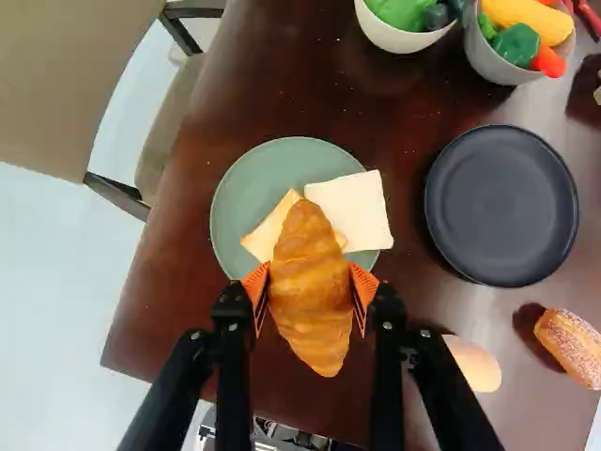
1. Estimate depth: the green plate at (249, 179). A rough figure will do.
About 34 cm.
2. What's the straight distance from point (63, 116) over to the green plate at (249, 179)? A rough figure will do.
About 45 cm apart.
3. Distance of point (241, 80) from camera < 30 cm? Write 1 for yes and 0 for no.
0
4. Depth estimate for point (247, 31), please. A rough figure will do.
Looks like 37 cm.
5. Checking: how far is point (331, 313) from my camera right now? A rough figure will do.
Looks like 16 cm.
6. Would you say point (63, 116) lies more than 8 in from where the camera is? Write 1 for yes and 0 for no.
1
